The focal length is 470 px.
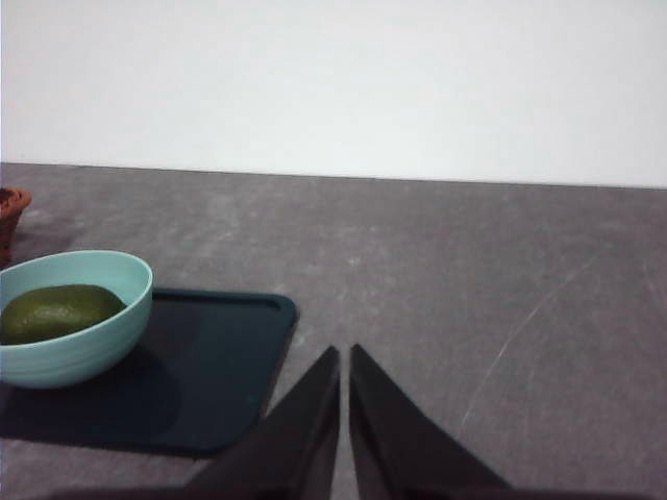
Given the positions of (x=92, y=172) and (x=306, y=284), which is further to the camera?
(x=92, y=172)

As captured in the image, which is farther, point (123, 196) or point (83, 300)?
point (123, 196)

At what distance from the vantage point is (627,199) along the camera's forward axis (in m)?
0.643

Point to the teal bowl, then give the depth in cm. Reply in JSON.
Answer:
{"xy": [78, 349], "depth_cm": 27.5}

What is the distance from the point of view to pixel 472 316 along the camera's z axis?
394 mm

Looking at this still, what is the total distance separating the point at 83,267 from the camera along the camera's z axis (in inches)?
14.28

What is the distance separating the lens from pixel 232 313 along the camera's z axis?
389 millimetres

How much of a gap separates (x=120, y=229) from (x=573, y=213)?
0.553 meters

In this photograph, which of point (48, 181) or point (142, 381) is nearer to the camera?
point (142, 381)

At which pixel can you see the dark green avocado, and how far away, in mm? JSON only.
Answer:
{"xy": [57, 310], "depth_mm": 304}

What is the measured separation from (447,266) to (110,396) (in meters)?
0.314

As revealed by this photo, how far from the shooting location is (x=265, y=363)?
0.332 metres

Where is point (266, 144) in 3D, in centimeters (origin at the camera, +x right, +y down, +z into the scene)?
(-11.5, -15.8, 71.3)

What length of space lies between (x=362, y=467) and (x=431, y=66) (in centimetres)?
62.7

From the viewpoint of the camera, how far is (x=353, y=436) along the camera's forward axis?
11.0cm

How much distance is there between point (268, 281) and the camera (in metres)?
0.442

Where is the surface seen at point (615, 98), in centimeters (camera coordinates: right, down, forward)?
(36.7, -20.2, 63.3)

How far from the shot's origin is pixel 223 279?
0.445 metres

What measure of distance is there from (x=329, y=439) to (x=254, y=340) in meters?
0.265
